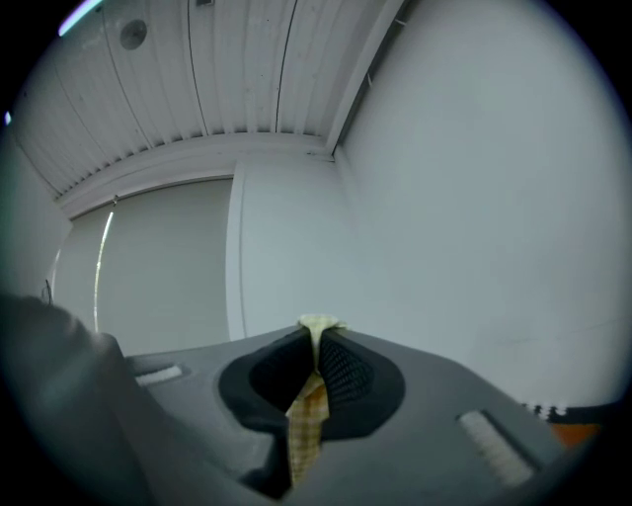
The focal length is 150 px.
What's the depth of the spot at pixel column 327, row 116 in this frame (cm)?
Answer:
Looks like 118.4 centimeters.
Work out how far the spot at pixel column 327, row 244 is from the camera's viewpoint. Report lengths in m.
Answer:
It's 1.110 meters away.
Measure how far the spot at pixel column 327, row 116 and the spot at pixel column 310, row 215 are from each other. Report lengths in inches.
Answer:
roughly 43.1 inches
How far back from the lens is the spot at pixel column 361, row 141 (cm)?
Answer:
It's 108.5 centimeters away.
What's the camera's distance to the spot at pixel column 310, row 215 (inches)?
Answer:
I'd say 45.6 inches.
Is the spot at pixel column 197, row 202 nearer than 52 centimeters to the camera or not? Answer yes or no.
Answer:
no
